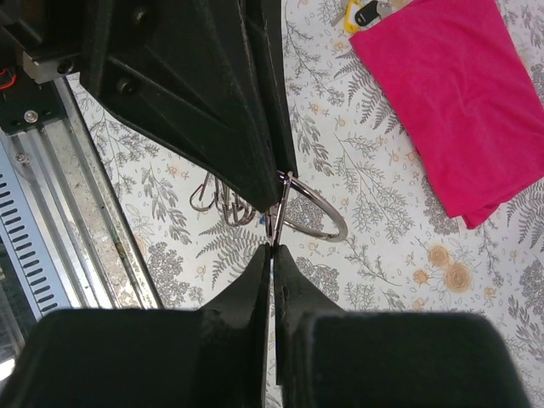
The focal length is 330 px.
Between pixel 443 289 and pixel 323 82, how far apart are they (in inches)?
12.81

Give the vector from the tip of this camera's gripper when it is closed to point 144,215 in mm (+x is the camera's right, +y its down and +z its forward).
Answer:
(-158, -9, 257)

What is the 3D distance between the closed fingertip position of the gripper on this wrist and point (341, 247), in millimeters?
302

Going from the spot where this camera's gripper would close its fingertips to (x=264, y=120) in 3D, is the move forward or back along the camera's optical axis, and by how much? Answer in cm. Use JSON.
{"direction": "back", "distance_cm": 2.8}

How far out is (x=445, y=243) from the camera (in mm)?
457

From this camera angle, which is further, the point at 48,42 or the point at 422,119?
the point at 422,119

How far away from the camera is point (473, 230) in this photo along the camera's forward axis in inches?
18.27

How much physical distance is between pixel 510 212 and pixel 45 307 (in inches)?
24.52

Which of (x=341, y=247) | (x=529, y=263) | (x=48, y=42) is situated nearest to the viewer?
(x=48, y=42)

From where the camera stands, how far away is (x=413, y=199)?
455mm

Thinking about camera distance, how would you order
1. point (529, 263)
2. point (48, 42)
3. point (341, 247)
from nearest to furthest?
point (48, 42), point (341, 247), point (529, 263)

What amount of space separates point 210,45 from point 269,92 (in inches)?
1.12

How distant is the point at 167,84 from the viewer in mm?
117

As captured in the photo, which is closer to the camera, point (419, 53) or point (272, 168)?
point (272, 168)

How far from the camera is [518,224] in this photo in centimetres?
47.4

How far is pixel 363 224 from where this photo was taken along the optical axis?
443 millimetres

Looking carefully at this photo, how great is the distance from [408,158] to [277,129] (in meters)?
0.377

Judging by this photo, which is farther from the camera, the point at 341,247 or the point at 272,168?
the point at 341,247

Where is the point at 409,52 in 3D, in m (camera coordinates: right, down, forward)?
(0.183, -0.212, 0.448)

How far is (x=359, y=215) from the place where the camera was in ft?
1.453

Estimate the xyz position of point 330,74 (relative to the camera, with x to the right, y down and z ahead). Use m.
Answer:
(0.075, -0.182, 0.451)

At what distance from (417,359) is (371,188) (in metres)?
0.435

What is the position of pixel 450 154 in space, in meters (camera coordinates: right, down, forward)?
(0.238, -0.073, 0.447)

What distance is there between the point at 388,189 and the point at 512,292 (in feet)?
0.769

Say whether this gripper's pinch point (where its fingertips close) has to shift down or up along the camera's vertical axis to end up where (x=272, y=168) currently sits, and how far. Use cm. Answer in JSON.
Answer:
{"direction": "up", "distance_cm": 3.4}

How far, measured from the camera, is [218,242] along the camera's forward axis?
41.5 cm

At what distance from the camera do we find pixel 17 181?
15.31 inches
